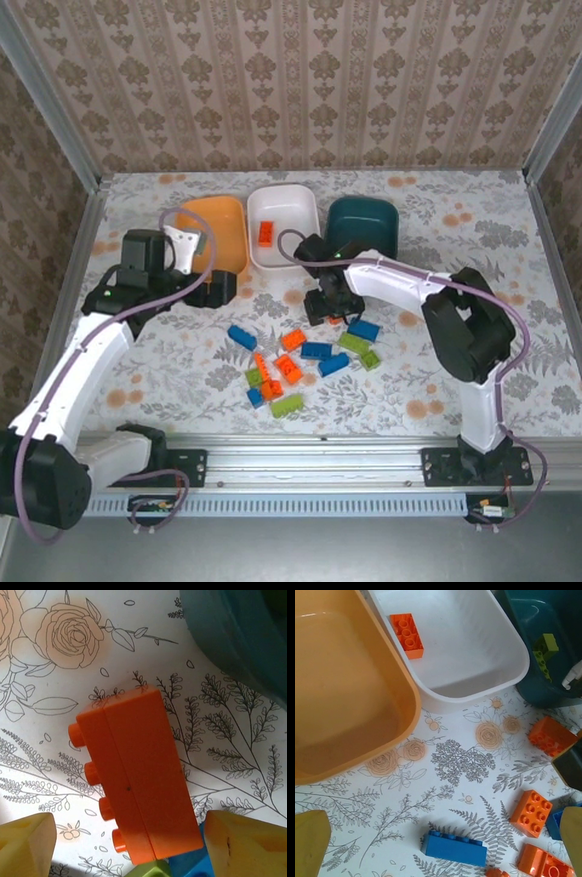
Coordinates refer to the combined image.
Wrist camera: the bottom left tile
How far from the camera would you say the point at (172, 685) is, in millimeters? Close to 105 mm.
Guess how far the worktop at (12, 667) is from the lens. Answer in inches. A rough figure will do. That's 4 in.
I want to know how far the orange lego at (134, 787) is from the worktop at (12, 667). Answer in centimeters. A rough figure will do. Roughly 7 cm in a straight line.
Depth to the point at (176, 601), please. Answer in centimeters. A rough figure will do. Approximately 10 cm.
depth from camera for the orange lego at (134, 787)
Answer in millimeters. 82 mm, roughly.
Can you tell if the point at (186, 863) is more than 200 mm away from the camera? No
